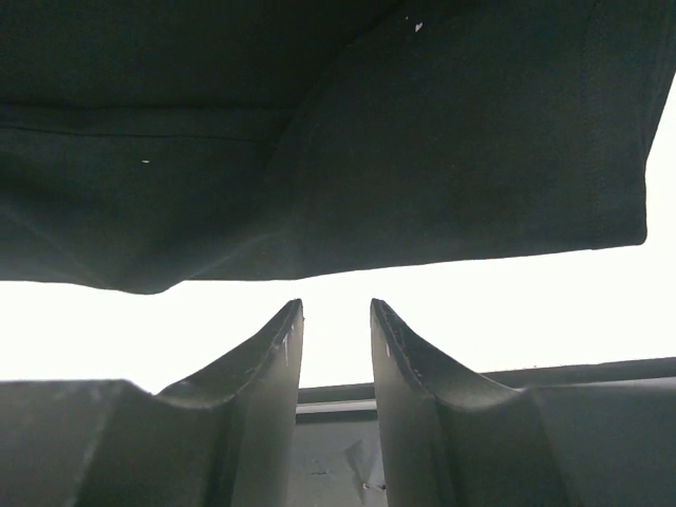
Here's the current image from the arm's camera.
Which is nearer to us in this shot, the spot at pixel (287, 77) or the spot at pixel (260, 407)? The spot at pixel (260, 407)
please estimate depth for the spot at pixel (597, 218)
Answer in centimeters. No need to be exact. 19 cm
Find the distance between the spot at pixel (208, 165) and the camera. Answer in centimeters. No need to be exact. 22 cm
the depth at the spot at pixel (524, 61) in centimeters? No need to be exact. 18 cm
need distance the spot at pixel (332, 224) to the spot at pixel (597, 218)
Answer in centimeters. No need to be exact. 13 cm
